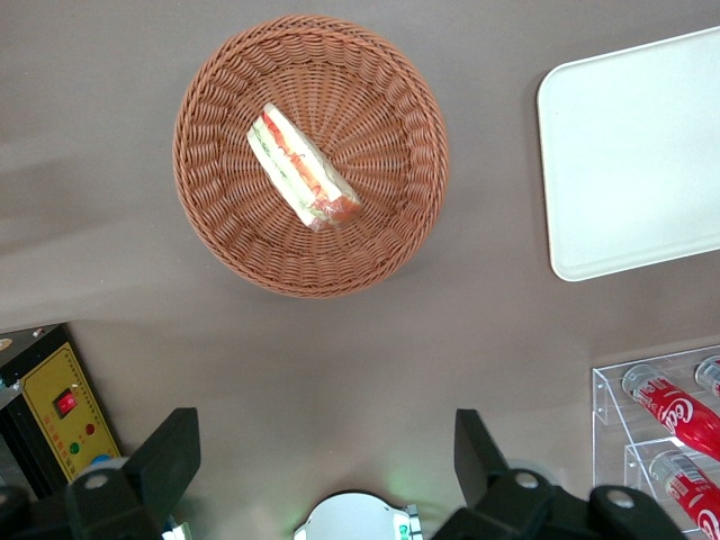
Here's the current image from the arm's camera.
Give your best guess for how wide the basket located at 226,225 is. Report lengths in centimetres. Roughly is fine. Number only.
29
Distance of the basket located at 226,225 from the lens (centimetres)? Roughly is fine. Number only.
51
